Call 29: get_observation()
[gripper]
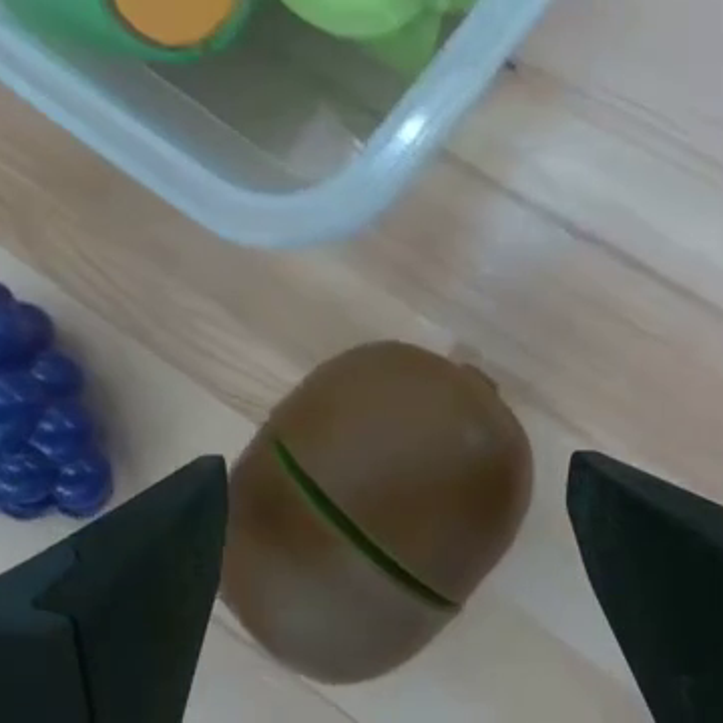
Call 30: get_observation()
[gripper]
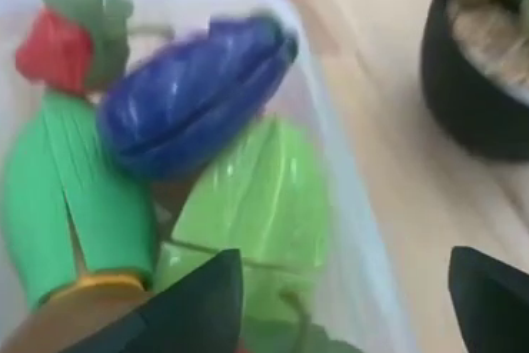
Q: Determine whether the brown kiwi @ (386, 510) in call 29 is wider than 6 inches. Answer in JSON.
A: {"estimate": false}
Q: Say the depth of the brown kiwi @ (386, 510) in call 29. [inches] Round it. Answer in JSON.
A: {"estimate_in": 4}
